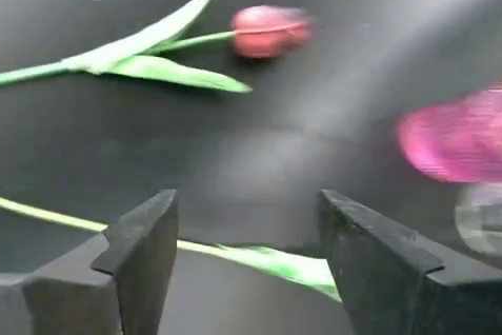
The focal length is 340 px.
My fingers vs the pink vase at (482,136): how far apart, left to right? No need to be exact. right 0.15 m
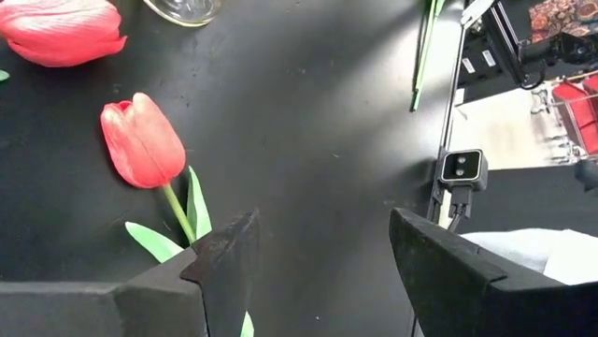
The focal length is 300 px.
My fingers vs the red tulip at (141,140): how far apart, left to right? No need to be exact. left 0.09 m
